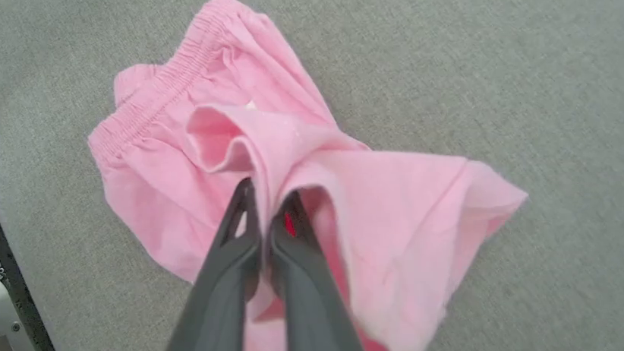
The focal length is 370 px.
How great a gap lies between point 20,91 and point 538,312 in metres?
0.343

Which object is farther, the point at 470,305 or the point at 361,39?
the point at 361,39

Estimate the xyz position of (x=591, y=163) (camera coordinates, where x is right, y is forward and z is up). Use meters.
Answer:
(0.160, 0.231, 0.007)

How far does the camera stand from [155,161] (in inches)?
7.50

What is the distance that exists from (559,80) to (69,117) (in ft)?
1.021

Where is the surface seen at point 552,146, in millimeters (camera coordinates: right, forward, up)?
(138, 231, 17)

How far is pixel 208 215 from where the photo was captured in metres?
0.183

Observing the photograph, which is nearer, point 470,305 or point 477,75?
point 470,305

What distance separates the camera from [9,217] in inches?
8.61

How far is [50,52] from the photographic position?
0.240 metres

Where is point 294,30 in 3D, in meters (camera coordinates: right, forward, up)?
(-0.011, 0.238, 0.093)

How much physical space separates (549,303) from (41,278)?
0.934 ft

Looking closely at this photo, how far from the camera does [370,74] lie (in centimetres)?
23.4

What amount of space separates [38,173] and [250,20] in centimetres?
16.5

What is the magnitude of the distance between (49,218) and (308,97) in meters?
0.174

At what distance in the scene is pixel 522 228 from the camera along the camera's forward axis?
21.6cm

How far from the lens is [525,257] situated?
21.2 cm

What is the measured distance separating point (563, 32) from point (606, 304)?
0.169 metres

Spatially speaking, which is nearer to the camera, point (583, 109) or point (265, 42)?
point (265, 42)

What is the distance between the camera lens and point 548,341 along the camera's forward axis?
0.201 meters

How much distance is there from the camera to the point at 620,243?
0.220 m
